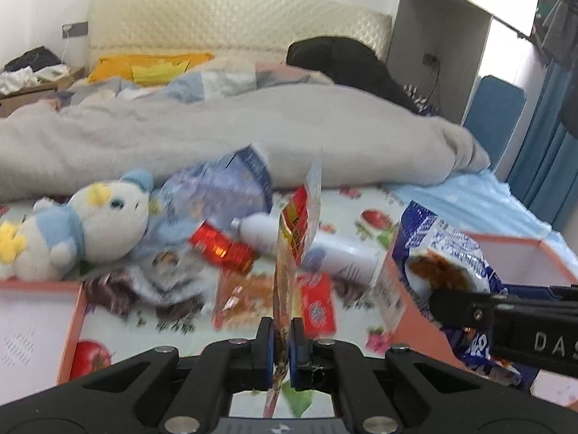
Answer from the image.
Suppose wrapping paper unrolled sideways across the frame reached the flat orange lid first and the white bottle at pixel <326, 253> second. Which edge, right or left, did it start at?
Left.
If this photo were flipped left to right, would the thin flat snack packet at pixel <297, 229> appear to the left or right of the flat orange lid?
Left.
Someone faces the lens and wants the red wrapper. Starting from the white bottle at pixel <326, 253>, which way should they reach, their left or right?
Right.
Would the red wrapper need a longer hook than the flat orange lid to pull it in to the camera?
Yes.
